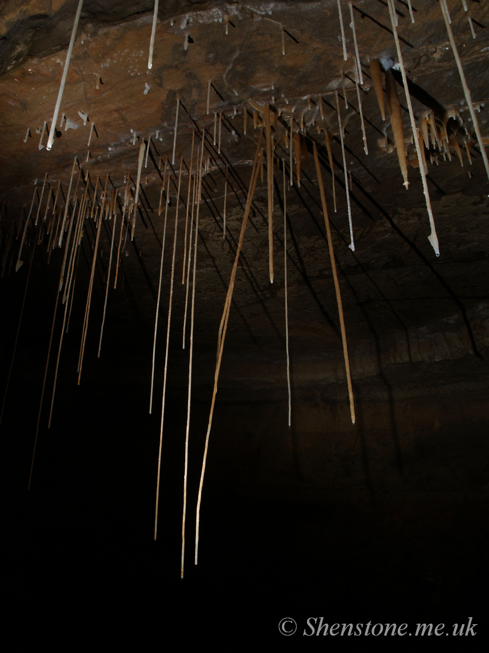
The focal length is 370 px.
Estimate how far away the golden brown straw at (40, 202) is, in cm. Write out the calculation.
Opposite edges: (46, 172), (35, 225)
True size ≈ 38.0 cm
Size in pixels = √((46 − 35)² + (225 − 172)²) = 54 px
Depth = focal length × true size / size in pixels = 370 × 38.0 / 54 = 260.4 cm
